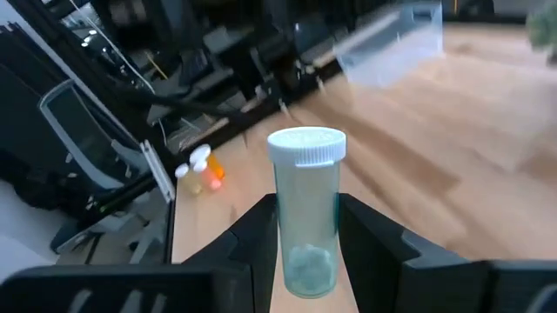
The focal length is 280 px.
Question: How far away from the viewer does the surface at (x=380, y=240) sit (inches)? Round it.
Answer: Roughly 3 inches.

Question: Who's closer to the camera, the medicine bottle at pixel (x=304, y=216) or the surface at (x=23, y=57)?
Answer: Looks like the medicine bottle at pixel (x=304, y=216).

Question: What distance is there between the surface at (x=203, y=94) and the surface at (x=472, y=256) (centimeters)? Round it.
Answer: Roughly 92 centimeters in a straight line.

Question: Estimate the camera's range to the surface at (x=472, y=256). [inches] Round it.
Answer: Its depth is about 10 inches.

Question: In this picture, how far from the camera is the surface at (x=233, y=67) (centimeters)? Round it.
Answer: Its depth is about 102 centimeters.

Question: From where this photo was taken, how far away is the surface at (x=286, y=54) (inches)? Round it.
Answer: That's 26 inches.

